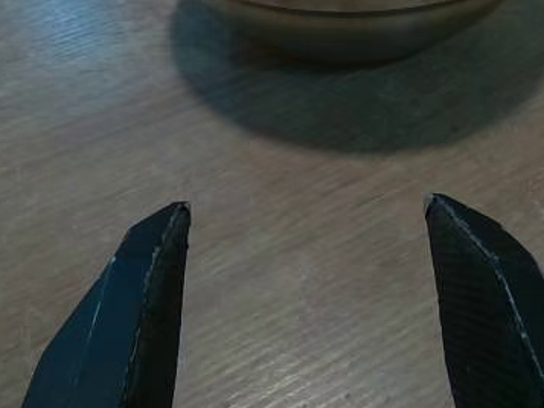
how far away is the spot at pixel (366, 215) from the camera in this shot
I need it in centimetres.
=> Maybe 20 cm.
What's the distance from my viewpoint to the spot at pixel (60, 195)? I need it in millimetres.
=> That's 211 mm.
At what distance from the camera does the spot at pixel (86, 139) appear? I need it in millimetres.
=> Estimated at 227 mm.
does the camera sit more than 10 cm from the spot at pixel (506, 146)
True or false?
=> true
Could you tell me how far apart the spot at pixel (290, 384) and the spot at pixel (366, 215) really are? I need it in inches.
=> 2 in
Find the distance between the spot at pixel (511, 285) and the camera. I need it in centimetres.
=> About 8 cm.
